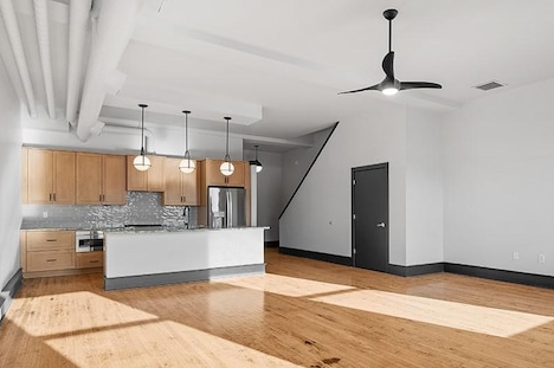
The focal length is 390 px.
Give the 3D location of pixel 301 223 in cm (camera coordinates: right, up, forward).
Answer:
(66, -104, 1019)

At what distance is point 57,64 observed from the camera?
5522 millimetres

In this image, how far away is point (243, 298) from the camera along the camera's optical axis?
5.34 metres

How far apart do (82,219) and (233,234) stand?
3.48 meters

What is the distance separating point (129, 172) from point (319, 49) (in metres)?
5.36

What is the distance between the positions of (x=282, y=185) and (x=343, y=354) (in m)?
9.86

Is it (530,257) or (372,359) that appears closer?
(372,359)

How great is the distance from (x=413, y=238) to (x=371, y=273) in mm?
1065

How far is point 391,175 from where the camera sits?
24.1ft

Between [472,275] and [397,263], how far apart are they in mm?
1368

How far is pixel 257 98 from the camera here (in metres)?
7.22

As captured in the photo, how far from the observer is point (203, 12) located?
4.07 meters

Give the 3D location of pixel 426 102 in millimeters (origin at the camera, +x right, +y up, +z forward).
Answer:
(2656, 1440, 6775)

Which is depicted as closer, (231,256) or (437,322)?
(437,322)

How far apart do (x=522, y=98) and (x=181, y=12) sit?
5.29 meters

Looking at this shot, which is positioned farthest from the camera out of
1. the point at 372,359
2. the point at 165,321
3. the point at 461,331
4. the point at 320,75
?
the point at 320,75

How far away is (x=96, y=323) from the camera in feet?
14.0

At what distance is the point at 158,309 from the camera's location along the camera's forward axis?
4.83m

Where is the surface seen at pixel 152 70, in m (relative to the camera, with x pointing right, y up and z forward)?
(-1.74, 1.60, 5.89)

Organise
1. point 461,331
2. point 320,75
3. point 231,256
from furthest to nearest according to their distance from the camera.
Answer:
point 231,256 → point 320,75 → point 461,331

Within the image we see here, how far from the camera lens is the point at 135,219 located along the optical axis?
8.95 metres

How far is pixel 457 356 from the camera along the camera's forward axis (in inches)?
118

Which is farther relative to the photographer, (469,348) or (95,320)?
(95,320)
